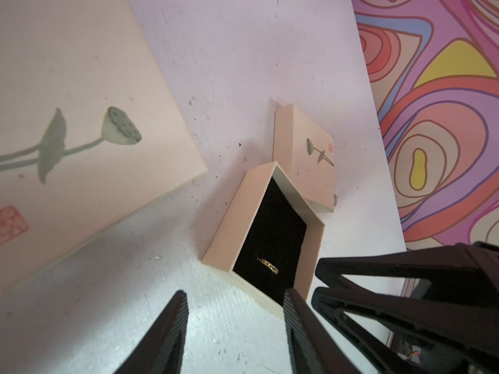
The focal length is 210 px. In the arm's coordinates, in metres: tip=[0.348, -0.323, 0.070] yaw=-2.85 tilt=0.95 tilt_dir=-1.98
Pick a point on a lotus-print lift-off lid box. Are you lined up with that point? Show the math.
Lotus-print lift-off lid box: at (65, 142)
Spot straight below the gripper: (179, 281)
Error right in the picture: about -0.067 m
Error up in the picture: about 0.061 m
Picture right, in the arm's axes = (cos(yaw), sin(yaw)) = (cos(-2.85), sin(-2.85)) = (-0.958, -0.287)
Picture up, in the arm's axes = (-sin(yaw), cos(yaw)) = (0.287, -0.958)
Move = error right * picture right + error up * picture up = -0.067 * (-0.958, -0.287) + 0.061 * (0.287, -0.958) = (0.082, -0.039) m
Target = tip + move = (0.348, -0.323) + (0.082, -0.039) = (0.430, -0.362) m
Length of the move = sqrt(0.082^2 + (-0.039)^2) = 0.091 m
Lined up (within 0.02 m)? 0.091 >= 0.02, so no
